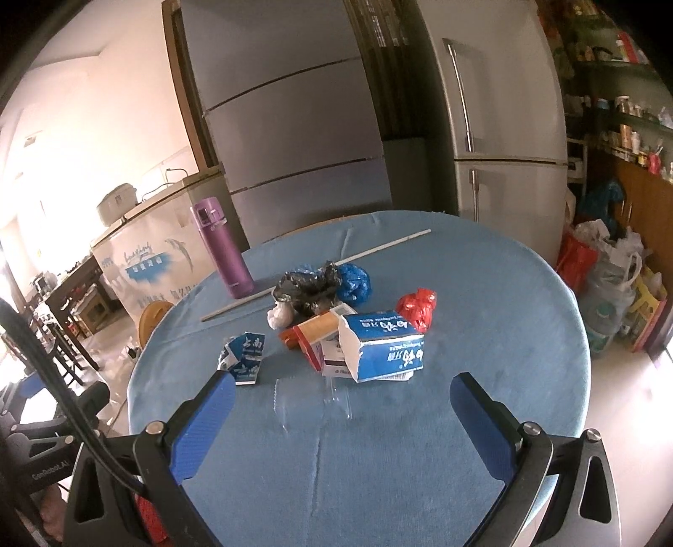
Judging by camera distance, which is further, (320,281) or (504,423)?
(320,281)

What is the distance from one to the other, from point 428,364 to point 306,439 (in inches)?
6.84

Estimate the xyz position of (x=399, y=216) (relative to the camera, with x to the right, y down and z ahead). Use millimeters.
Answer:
(175, -230, 701)

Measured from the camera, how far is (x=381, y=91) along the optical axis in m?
1.05

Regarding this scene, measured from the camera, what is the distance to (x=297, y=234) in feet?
2.48

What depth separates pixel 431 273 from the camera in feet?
1.49

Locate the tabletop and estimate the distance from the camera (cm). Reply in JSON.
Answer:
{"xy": [483, 294], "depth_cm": 37.6}

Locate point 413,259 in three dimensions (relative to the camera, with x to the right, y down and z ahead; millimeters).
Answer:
(151, -76, 505)

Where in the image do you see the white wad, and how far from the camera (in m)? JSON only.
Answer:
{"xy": [279, 316], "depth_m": 0.410}

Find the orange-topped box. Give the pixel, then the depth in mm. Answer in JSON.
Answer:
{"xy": [316, 332], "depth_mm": 331}

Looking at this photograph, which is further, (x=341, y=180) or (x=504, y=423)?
(x=341, y=180)

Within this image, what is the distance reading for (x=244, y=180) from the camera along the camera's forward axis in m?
0.80

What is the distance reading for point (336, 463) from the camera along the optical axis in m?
0.23

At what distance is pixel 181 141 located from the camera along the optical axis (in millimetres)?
1296

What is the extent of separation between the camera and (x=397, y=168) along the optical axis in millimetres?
1267

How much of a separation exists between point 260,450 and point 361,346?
0.571 ft

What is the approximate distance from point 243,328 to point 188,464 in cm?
40.5

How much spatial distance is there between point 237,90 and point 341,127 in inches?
15.09

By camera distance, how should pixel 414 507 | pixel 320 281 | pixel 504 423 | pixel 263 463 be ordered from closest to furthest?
1. pixel 504 423
2. pixel 414 507
3. pixel 263 463
4. pixel 320 281

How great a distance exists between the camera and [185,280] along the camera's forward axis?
1182 millimetres
